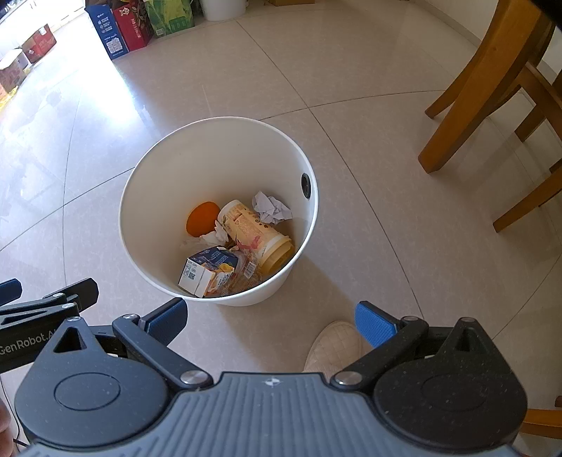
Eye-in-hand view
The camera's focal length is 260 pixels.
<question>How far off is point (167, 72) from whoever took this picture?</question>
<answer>0.750 metres</answer>
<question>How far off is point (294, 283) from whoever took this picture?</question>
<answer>0.498 metres</answer>
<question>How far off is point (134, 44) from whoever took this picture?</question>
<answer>0.809 metres</answer>
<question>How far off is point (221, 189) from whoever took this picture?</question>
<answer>0.451 metres</answer>
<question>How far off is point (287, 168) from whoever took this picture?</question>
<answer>0.351 metres</answer>
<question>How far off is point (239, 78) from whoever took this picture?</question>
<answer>0.710 metres</answer>
